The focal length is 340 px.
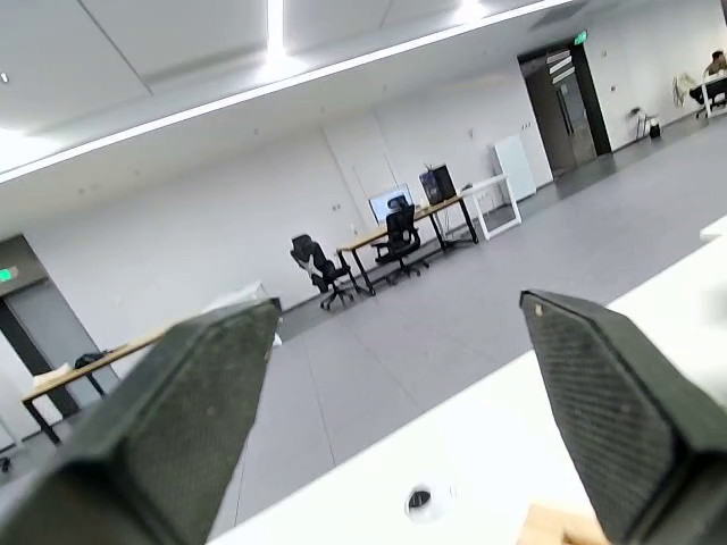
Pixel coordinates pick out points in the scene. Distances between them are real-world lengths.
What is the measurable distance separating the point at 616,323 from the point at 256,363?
0.078 metres

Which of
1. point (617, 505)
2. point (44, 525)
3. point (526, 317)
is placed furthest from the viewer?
point (526, 317)

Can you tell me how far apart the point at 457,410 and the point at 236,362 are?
464 millimetres

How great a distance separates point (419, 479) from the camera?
0.400 meters

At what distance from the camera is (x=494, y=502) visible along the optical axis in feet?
1.112

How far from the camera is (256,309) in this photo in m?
0.083

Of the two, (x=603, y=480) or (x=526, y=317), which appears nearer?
(x=603, y=480)

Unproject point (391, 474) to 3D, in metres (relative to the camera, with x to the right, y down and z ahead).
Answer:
(0.012, 0.228, 0.427)

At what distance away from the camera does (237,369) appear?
7.5 centimetres

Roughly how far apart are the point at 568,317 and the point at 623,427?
23 millimetres

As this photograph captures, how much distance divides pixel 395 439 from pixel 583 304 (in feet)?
1.503

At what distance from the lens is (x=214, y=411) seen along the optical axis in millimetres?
67

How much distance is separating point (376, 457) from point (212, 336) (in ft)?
1.488

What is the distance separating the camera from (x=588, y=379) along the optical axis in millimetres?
68

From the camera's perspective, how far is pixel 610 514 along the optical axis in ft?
0.208

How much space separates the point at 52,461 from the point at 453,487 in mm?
401

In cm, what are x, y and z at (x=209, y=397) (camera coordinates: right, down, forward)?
(-3.3, 2.1, 6.6)

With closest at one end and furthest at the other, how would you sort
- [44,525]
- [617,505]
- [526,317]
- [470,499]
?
[44,525] < [617,505] < [526,317] < [470,499]

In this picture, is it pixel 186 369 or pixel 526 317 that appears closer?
pixel 186 369

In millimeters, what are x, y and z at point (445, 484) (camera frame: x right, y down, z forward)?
(71, 215, 381)

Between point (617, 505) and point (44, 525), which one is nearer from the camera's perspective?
point (44, 525)

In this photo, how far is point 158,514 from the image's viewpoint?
54 millimetres

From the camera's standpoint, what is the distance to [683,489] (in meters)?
0.048
